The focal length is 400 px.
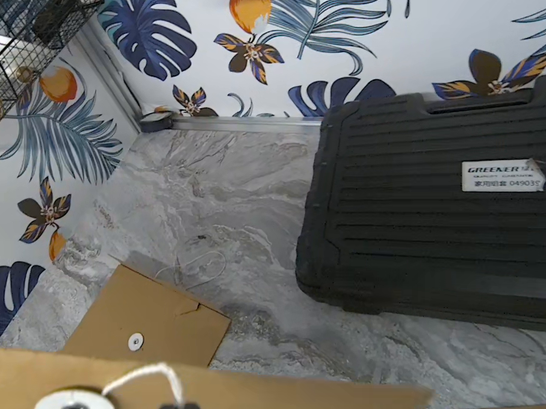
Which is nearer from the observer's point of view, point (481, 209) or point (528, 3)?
point (481, 209)

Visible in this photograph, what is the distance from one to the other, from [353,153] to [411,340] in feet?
0.73

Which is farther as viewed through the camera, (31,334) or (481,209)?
(31,334)

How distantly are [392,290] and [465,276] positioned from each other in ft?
0.21

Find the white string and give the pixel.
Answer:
(174, 384)

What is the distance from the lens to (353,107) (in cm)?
61.6

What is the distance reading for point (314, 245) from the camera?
500 millimetres

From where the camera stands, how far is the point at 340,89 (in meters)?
0.71

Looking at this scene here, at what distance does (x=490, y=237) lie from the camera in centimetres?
45.5

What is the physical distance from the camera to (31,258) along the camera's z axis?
74.2cm

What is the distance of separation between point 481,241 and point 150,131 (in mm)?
689

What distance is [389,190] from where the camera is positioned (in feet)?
1.71

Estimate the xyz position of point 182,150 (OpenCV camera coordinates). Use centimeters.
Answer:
(-19.3, -10.6, 82.1)

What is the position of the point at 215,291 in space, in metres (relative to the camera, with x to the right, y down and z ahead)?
(-0.088, 0.118, 0.589)

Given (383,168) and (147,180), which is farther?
(147,180)

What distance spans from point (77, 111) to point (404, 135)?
636 mm

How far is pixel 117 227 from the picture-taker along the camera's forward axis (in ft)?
2.41

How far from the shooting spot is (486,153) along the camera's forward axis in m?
0.52
